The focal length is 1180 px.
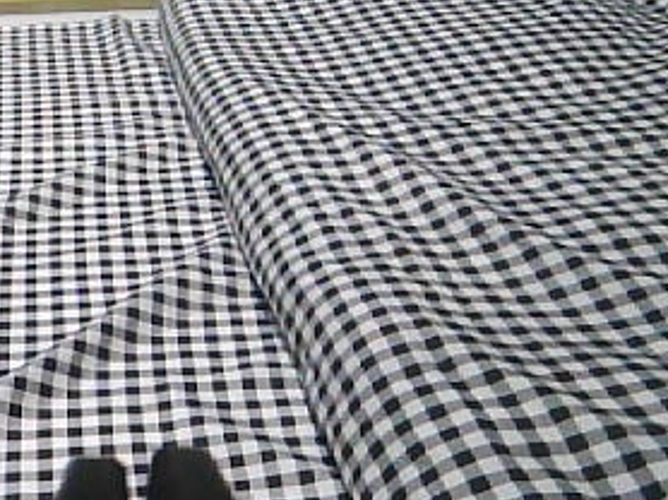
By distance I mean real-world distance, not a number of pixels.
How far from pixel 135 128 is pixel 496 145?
0.384 m

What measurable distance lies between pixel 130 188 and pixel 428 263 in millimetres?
346

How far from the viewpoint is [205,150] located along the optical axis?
1.121 m

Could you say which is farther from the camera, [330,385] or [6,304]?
[6,304]

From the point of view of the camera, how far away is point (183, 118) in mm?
1226

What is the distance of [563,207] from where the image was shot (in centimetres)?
92.1

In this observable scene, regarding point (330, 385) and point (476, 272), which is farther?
point (476, 272)

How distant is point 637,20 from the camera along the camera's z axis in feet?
4.111

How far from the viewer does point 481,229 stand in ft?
2.938

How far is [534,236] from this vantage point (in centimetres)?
87.9

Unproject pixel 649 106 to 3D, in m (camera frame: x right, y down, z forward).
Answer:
(0.265, -0.122, 1.075)

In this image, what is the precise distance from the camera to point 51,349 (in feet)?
2.804

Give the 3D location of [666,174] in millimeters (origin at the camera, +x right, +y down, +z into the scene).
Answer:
(250, -58, 966)

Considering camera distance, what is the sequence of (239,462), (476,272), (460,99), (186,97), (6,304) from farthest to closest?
(186,97), (460,99), (6,304), (476,272), (239,462)

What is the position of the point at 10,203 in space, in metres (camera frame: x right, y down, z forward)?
(-0.292, -0.042, 1.050)

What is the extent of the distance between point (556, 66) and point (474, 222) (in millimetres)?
310

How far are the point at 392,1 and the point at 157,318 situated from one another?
1.811 feet

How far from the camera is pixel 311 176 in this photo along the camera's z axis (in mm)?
966

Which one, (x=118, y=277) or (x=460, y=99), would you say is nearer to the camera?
(x=118, y=277)

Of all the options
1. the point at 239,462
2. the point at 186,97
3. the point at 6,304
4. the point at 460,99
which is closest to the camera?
the point at 239,462

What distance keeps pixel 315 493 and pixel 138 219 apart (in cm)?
37.0

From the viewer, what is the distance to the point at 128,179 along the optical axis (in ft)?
3.631

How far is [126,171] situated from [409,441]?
0.513m
